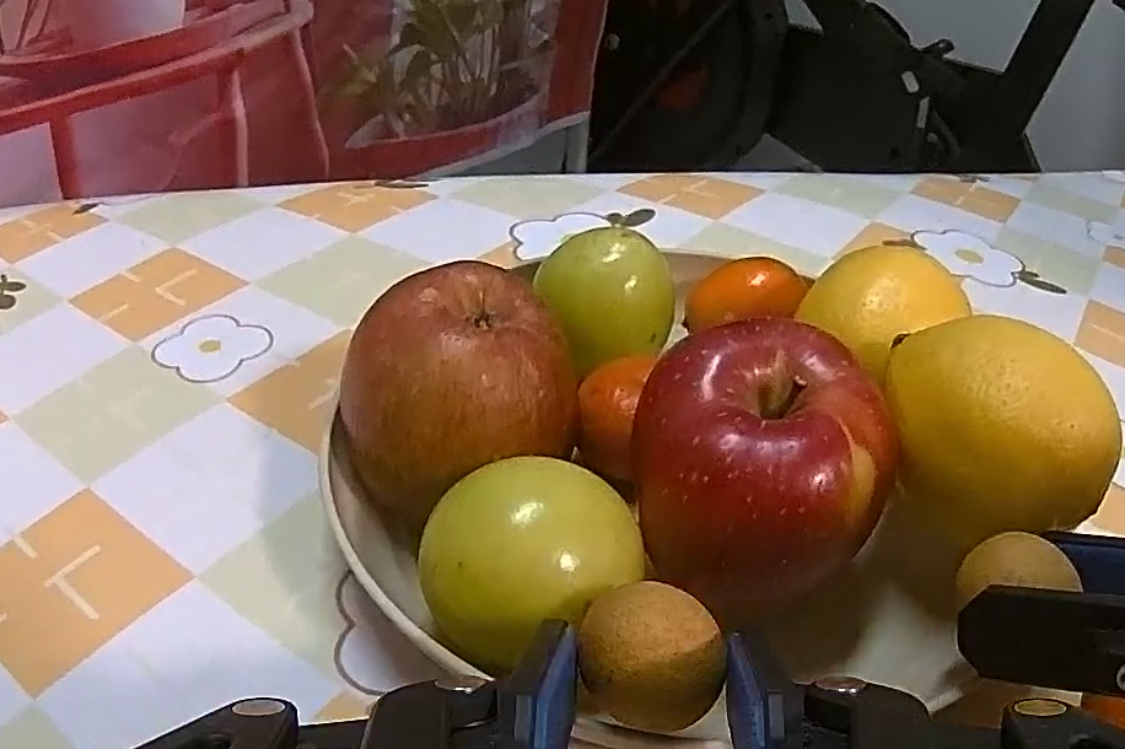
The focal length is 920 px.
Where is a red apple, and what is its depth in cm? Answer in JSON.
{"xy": [763, 442], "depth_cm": 18.7}
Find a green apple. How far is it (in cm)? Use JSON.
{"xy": [525, 542], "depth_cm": 17.7}
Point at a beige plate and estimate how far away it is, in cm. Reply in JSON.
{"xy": [879, 625], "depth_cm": 22.1}
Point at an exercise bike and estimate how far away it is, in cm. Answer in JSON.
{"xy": [701, 65], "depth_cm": 128.2}
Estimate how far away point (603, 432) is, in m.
0.22
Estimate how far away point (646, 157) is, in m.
1.41
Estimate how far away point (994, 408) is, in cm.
19.4
